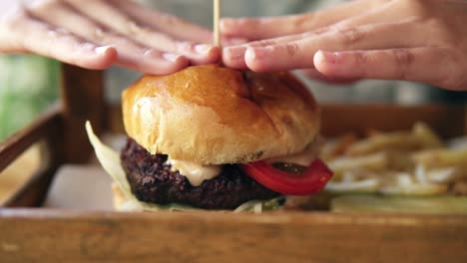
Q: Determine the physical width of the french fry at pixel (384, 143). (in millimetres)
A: Looks like 12 mm.
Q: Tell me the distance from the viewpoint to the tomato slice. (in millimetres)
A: It's roughly 449 mm from the lens.
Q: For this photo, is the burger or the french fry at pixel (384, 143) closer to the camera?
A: It looks like the burger is nearer.
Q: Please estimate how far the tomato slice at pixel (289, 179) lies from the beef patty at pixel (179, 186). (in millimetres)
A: Straight line: 61 mm.
